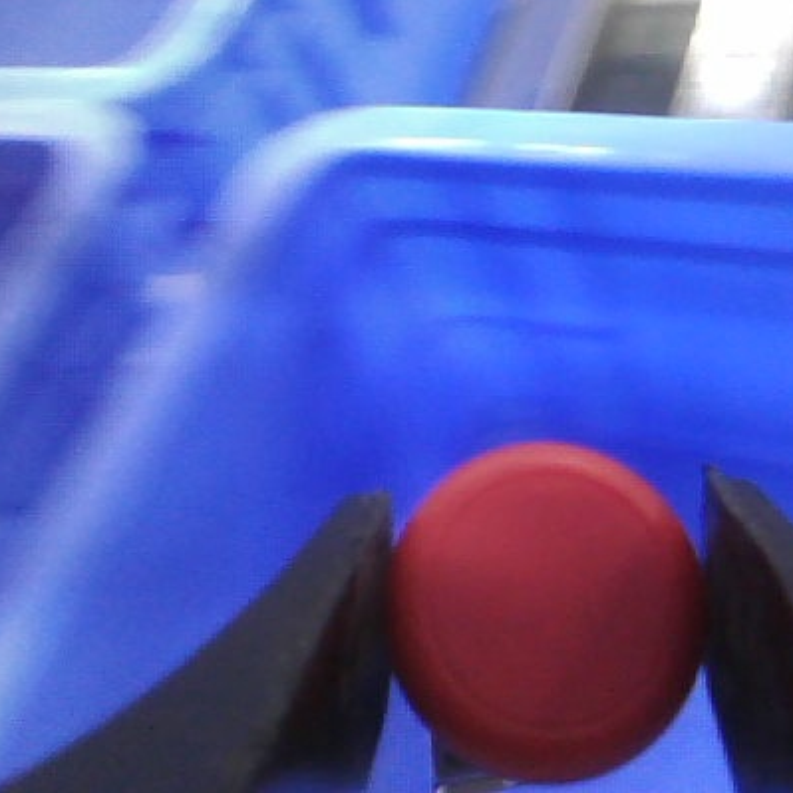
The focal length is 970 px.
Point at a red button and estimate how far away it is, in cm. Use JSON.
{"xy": [549, 609], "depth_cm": 10.1}
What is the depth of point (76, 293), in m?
0.268
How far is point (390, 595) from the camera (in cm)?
10.3
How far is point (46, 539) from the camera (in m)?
0.195
